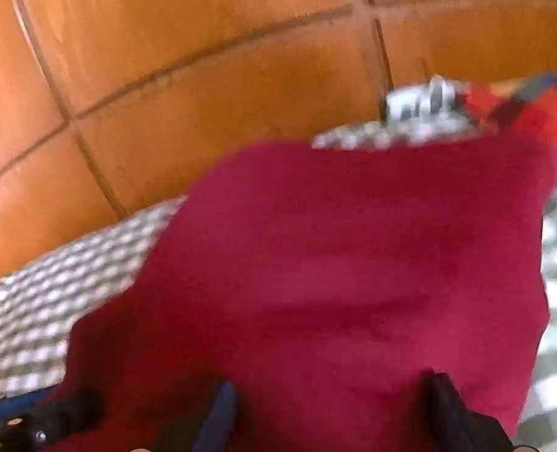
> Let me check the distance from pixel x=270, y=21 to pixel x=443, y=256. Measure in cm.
roughly 38.7 cm
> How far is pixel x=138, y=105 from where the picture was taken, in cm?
roughly 44.8 cm
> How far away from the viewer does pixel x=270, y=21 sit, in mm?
roughly 411 mm
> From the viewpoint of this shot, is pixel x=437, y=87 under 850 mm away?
yes
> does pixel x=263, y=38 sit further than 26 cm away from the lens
yes
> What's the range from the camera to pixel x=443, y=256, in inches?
roughly 5.3 in
